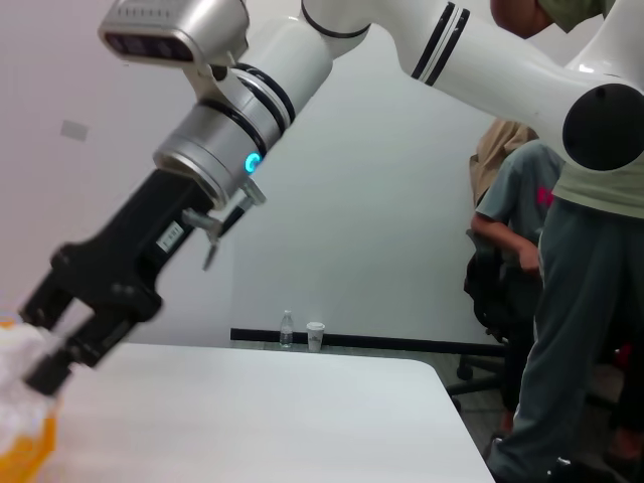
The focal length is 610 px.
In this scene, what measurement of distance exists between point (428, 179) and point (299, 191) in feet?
1.813

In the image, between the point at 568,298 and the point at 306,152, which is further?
the point at 306,152

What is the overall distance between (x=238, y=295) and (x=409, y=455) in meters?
2.197

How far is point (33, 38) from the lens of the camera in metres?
0.730

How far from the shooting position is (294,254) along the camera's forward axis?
267.1cm

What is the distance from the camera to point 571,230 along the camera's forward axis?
157.7cm

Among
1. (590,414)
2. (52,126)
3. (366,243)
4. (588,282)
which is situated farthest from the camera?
(366,243)

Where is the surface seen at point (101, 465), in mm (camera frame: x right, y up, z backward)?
(-174, -180, -503)

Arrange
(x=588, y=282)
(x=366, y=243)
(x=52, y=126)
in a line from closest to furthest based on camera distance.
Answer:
(x=52, y=126)
(x=588, y=282)
(x=366, y=243)

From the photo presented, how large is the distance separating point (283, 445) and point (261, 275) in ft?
7.058

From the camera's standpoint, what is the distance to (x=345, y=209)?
2.632 m

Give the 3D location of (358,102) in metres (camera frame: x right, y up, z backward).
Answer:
(0.179, 0.583, -2.520)

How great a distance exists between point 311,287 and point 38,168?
78.94 inches

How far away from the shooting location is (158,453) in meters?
0.525

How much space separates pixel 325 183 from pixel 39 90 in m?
1.894

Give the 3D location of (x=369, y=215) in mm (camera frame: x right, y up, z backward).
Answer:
(236, 122, -2645)

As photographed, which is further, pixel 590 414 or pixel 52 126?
pixel 590 414

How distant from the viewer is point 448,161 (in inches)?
102.56

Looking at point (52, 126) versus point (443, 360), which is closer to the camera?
point (52, 126)

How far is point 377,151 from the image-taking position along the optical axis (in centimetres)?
257.5

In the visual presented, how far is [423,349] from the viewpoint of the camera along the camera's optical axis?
2.885 metres

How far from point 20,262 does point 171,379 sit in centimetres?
27.1

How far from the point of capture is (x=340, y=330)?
9.116 ft
